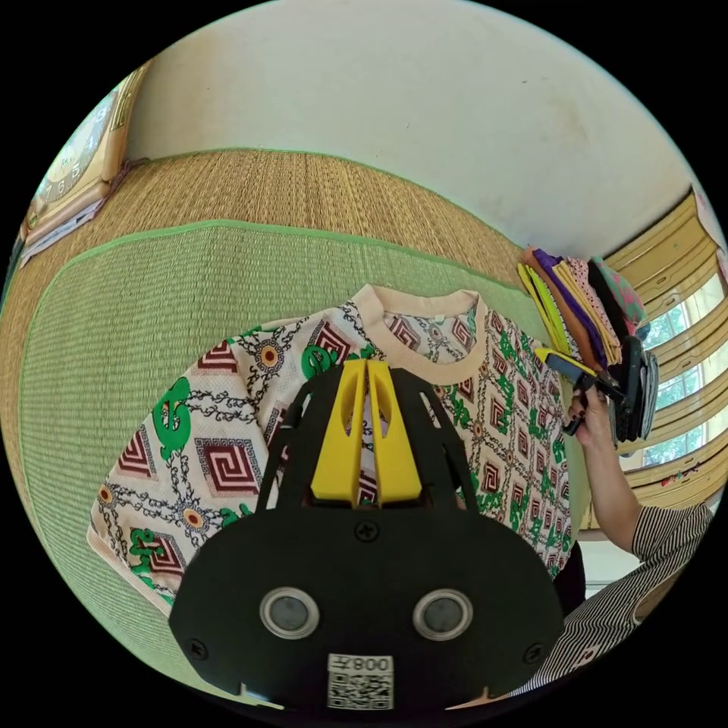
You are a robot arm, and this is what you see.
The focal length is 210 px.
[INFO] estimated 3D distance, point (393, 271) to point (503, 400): 24.2 cm
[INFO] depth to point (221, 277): 16.1 cm
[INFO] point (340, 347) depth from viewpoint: 19.1 cm
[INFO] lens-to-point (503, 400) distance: 28.1 cm
